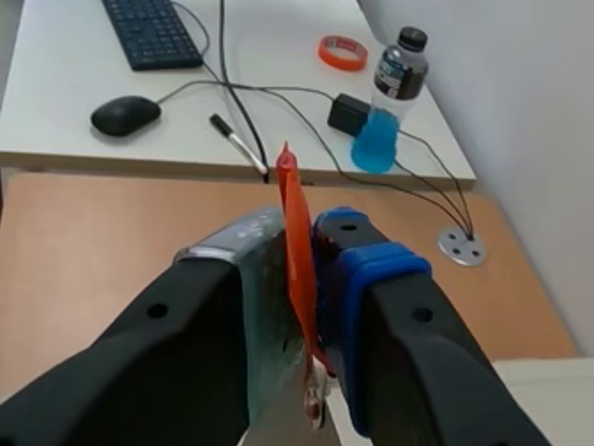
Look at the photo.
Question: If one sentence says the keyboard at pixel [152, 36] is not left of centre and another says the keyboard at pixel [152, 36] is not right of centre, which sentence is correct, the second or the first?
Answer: The second

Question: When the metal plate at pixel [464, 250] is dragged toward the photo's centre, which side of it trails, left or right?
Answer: Right

